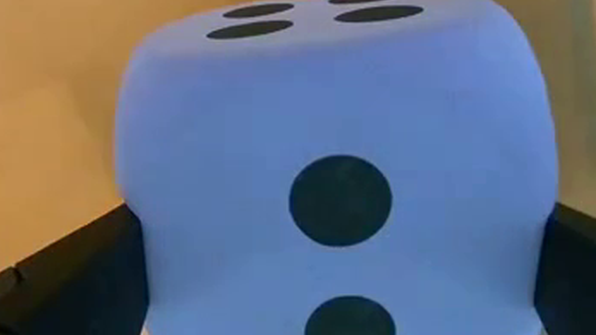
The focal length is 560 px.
In camera coordinates, the purple die at column 330, row 225 has a depth of 4 in.
In camera coordinates, point column 459, row 248 has a depth of 4 in.
In camera coordinates, point column 442, row 43 has a depth of 3 in.
In camera coordinates, point column 589, row 76 has a depth of 5 in.
In camera coordinates, point column 105, row 48 has a depth of 6 in.
In camera coordinates, point column 193, row 193 has a depth of 4 in.
From point column 296, row 35 to point column 57, row 256 it is 2 in.
